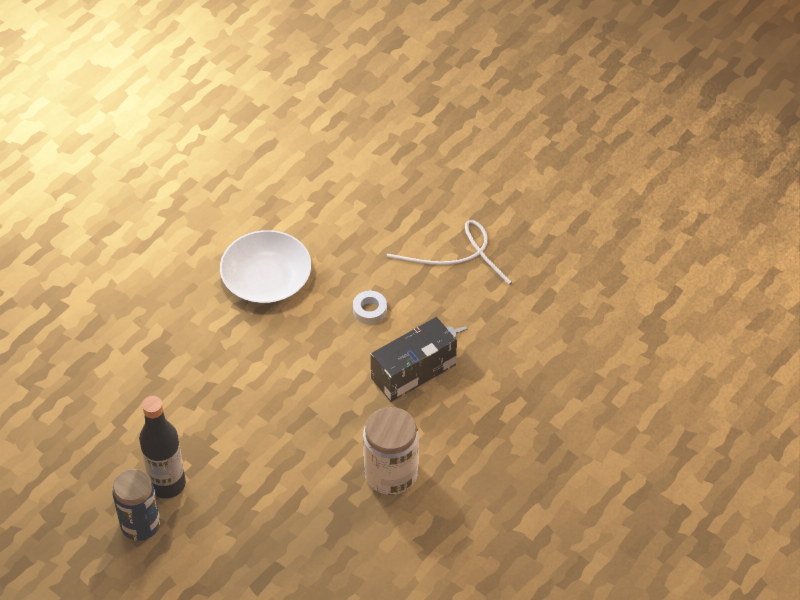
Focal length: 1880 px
<question>distance from camera to the bowl at (x=265, y=266)?
(A) 3.3 metres (B) 1.6 metres</question>
<answer>(A)</answer>
<question>What's the depth of the bottle at (x=161, y=451) in this frame?
(A) 5.3 metres (B) 2.9 metres (C) 1.6 metres</question>
<answer>(B)</answer>
<question>From this vantage point, how far off is the jar at (x=390, y=451)?
(A) 2.9 metres (B) 1.8 metres</question>
<answer>(A)</answer>
<question>Measure the straight-line distance from the spot at pixel (x=260, y=581) to the bowl at (x=265, y=266).
(A) 0.4 metres (B) 1.8 metres (C) 1.0 metres (D) 0.6 metres</question>
<answer>(D)</answer>
<question>What distance separates the spot at pixel (x=143, y=307) from the camera?
(A) 3.3 metres (B) 4.8 metres (C) 2.2 metres</question>
<answer>(A)</answer>
<question>For this image, determine the depth of the spot at pixel (x=769, y=451).
(A) 3.1 metres (B) 5.0 metres</question>
<answer>(A)</answer>
<question>How far apart, point to point, are the spot at pixel (x=106, y=407) and the jar at (x=390, y=451)?
(A) 0.3 metres (B) 0.5 metres</question>
<answer>(B)</answer>
<question>Where along the depth axis is the spot at pixel (x=354, y=314), counting from the camera?
(A) 0.9 metres (B) 3.2 metres (C) 1.7 metres (D) 0.5 metres</question>
<answer>(B)</answer>
